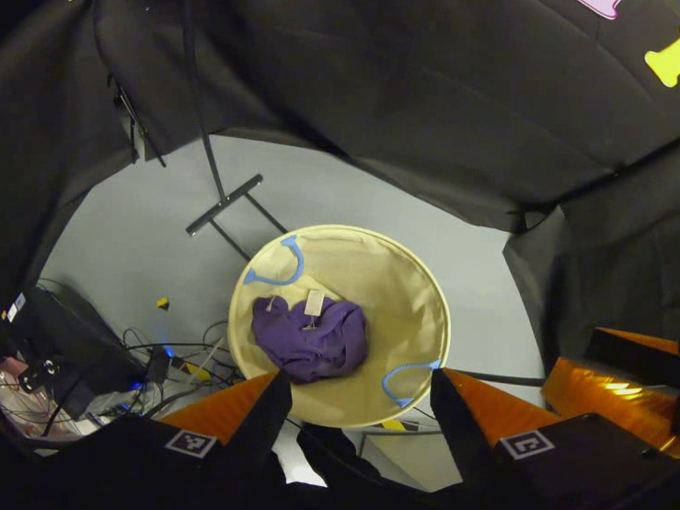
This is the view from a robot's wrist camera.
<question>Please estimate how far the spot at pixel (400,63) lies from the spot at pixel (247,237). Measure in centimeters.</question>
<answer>roughly 71.5 centimeters</answer>
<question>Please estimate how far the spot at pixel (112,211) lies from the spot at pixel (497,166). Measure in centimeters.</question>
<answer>roughly 135.9 centimeters</answer>
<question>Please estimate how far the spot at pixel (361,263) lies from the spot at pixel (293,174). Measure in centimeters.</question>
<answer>roughly 56.8 centimeters</answer>
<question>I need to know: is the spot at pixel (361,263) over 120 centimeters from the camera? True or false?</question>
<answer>false</answer>
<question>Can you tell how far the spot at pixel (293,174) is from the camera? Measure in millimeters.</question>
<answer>roughly 968 millimeters</answer>
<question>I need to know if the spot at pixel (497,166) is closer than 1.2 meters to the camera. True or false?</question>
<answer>true</answer>
